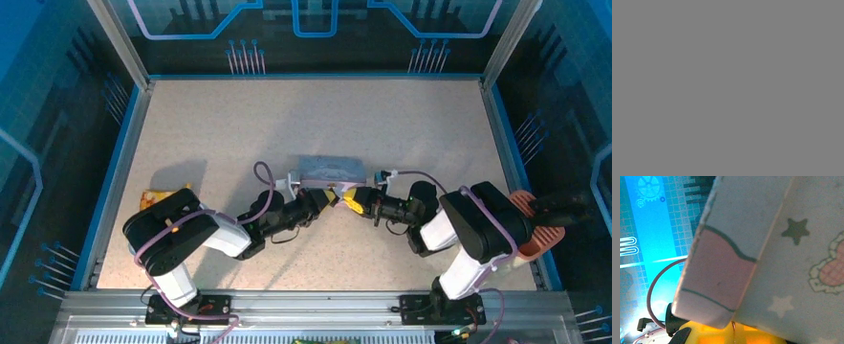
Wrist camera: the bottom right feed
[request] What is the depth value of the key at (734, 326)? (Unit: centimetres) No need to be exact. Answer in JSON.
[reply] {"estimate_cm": 6}
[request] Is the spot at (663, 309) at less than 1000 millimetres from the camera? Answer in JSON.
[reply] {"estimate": true}
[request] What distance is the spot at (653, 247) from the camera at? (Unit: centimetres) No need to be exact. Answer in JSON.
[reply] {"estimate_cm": 77}
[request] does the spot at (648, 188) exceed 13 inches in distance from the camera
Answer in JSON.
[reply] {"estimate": true}
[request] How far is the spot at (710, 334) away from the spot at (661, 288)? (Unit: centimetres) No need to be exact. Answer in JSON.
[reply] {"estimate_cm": 85}
